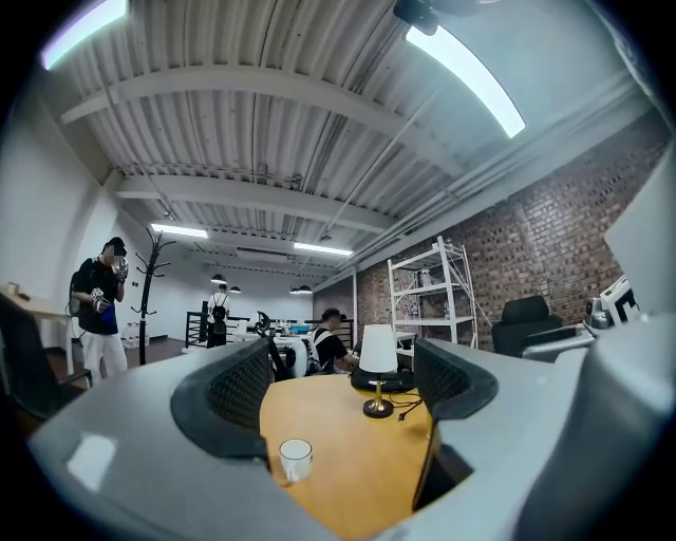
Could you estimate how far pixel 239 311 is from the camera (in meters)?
4.228

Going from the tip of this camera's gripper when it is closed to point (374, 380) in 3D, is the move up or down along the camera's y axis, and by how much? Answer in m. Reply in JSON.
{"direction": "down", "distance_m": 0.542}

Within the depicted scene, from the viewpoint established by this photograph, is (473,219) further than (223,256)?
No

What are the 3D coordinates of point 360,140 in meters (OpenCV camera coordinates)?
(0.242, -1.372, 1.451)

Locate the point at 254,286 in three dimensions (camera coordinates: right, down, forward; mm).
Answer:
(-2585, 642, 4504)

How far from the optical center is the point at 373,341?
55.8cm

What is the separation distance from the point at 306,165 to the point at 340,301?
421.5 cm

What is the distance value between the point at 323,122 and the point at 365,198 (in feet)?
4.346

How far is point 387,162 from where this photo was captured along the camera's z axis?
1.718 meters

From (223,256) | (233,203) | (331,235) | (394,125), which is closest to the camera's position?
(394,125)

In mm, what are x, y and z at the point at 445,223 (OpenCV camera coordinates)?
(1627, -649, 2112)

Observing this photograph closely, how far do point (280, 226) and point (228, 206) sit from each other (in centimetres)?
109.3

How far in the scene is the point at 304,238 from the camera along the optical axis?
3.688 metres

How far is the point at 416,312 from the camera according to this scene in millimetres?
1871

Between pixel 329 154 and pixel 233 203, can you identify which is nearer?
pixel 329 154

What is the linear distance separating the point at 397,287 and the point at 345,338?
2.543 metres

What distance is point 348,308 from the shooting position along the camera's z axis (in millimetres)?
4719

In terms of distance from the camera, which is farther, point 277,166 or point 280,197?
point 280,197

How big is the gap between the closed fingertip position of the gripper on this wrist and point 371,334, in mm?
522

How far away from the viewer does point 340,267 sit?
4.894m

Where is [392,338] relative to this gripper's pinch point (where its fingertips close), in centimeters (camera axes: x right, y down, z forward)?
(20.6, 23.6, 47.0)

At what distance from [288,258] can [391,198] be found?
307.9cm

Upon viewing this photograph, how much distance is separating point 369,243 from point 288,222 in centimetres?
165.9

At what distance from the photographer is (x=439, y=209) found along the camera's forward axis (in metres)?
1.965

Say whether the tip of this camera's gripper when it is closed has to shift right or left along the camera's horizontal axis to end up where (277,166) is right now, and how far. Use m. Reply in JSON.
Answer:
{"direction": "left", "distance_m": 0.791}

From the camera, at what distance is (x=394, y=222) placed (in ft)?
9.271

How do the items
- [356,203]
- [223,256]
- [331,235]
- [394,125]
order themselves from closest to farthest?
[394,125]
[356,203]
[331,235]
[223,256]
